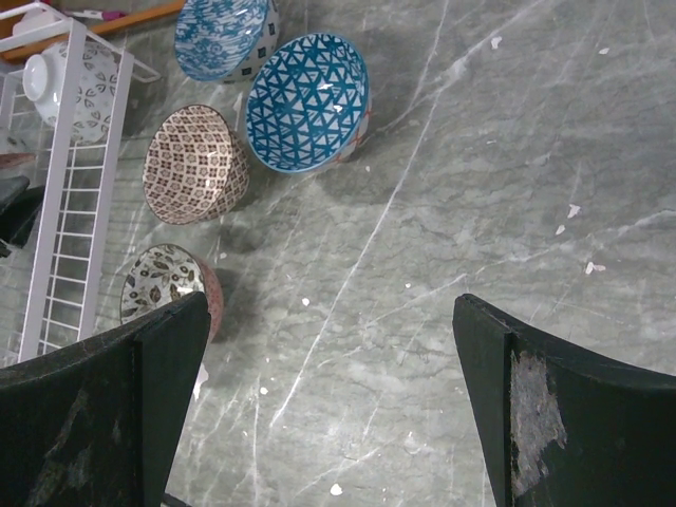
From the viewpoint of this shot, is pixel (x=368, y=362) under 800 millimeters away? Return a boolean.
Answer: true
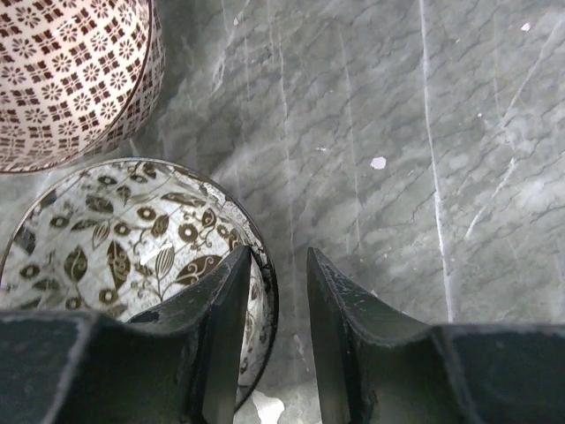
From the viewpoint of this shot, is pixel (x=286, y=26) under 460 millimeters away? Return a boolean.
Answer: true
